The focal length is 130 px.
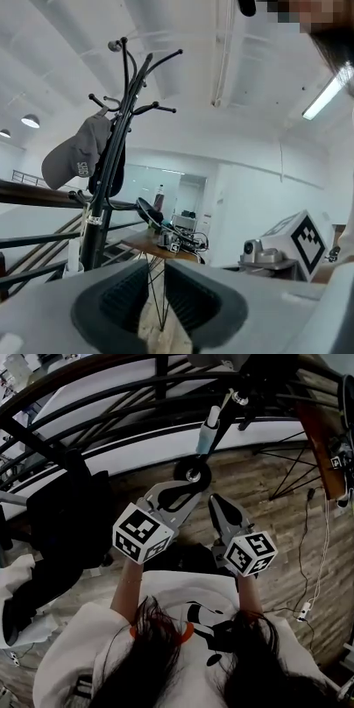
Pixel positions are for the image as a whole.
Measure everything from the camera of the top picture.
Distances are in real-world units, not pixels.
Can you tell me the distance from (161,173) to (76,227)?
2.931 metres

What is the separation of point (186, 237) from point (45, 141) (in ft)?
16.708

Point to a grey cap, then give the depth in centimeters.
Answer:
(78, 160), 28.7 centimeters

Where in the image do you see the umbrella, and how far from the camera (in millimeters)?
(74,254), 256 millimeters

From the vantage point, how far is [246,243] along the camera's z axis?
170 mm

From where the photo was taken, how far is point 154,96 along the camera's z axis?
2.969 m

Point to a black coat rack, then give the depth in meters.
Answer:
(108,187), 0.386 meters

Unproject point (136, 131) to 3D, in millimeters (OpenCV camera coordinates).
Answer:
(-892, -1042, 2849)

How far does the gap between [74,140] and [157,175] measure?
402.1cm

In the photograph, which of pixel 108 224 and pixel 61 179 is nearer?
pixel 61 179

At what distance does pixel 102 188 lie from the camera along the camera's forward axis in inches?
14.43

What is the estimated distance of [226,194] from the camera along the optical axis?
8.310 ft

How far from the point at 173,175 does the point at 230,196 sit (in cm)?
219.8

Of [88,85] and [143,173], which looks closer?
[88,85]

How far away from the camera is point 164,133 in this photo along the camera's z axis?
2768 mm

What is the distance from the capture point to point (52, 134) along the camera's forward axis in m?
3.103

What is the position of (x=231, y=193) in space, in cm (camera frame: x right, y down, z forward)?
(102.9, 28.6, 242.7)

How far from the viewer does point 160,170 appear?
14.195ft

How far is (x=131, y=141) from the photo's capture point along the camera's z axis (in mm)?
2797

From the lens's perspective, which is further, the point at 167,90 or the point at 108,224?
the point at 167,90
